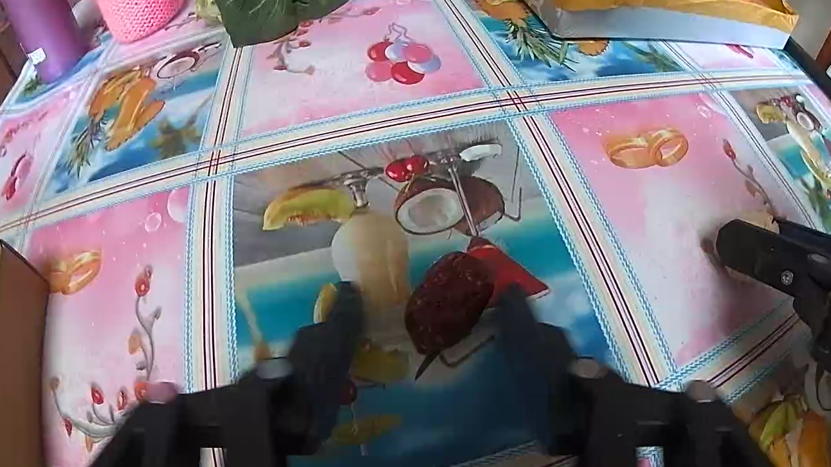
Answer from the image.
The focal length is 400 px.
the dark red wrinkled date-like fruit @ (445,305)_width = 0.8 inches
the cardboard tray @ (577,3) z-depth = 7.9 inches
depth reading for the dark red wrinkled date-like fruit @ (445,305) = 4.4 inches
